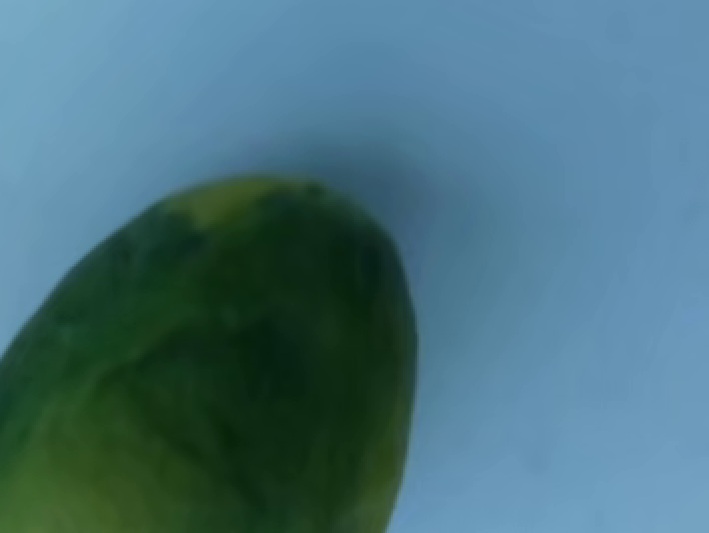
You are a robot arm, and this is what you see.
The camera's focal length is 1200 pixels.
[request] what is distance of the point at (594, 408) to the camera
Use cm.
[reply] 21.5 cm.
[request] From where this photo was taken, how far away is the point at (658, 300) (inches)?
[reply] 8.3 in.
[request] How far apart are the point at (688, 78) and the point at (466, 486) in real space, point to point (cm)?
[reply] 8.0 cm.
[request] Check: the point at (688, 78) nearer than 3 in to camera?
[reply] No.
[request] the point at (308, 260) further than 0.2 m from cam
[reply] No.
